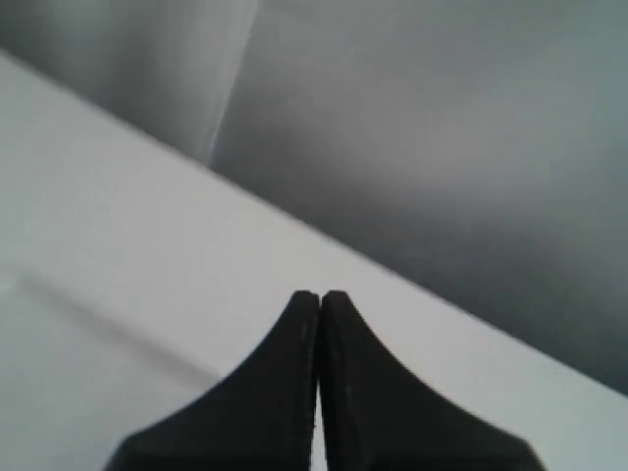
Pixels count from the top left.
From this vantage point, how far off is the point at (39, 25), in inches? 23.7 in
How far is the point at (278, 258) from where the picture was taken, in inches? 18.1 in
How far away from the viewer does the point at (623, 169) sit, in inches? 18.1 in
what depth is the point at (463, 405) at
In inches, please. 16.4 in
closer one? the point at (397, 197) / the point at (72, 371) the point at (72, 371)
Straight-line distance, the point at (39, 25) to the point at (343, 109), in inches? 15.6 in
Range to the point at (343, 109), in inches? 20.6 in
From the point at (397, 197), how far is the point at (623, 169), in inches? 8.6 in
